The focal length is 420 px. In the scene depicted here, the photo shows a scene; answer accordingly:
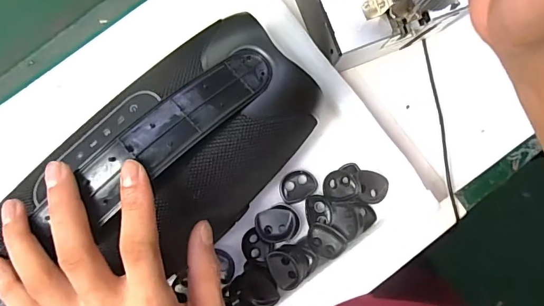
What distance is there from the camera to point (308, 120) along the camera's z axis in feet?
1.05

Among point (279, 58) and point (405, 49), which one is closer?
point (279, 58)

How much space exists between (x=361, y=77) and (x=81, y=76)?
11.42 inches

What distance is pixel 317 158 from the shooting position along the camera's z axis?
406 mm

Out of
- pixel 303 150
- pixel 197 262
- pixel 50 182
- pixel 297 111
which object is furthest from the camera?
pixel 303 150

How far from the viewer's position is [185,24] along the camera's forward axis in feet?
1.42

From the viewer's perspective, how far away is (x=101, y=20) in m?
0.43

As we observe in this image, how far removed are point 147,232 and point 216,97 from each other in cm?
9.4

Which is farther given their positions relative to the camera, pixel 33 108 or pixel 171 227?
pixel 33 108

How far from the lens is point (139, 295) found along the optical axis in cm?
22.8

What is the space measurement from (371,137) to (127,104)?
0.22 meters

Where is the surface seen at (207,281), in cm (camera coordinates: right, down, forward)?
(-4.2, 8.4, 27.1)

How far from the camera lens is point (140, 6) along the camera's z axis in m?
0.43

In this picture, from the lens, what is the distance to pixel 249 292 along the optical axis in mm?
369

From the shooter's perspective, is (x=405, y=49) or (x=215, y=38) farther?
(x=405, y=49)

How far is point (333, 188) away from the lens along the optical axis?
38.8cm

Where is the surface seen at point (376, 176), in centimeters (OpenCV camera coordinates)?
(9.9, 2.2, 39.4)

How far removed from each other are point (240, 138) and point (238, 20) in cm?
8.9

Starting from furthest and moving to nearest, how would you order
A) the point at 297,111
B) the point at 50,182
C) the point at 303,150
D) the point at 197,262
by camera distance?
the point at 303,150
the point at 297,111
the point at 197,262
the point at 50,182

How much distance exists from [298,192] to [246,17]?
16.8cm

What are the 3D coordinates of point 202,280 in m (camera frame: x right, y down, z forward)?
(-0.045, 0.083, 0.270)

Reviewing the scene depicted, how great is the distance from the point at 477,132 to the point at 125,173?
354 millimetres

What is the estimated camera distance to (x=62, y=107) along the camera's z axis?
42.7 centimetres
